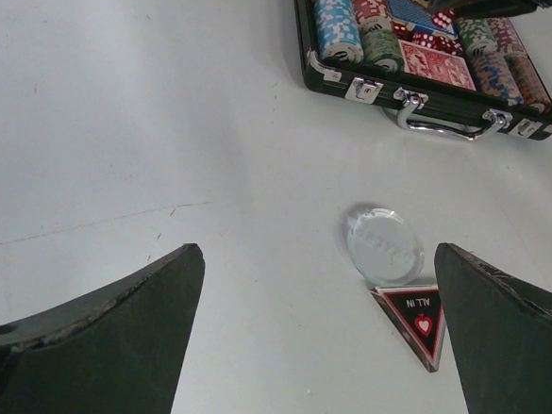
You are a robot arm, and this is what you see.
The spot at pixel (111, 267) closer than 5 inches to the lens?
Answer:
No.
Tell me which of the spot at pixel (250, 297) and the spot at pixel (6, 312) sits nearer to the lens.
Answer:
The spot at pixel (6, 312).
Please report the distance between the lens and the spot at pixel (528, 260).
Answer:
13.9 inches.
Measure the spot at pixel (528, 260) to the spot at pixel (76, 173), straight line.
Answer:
14.8 inches.
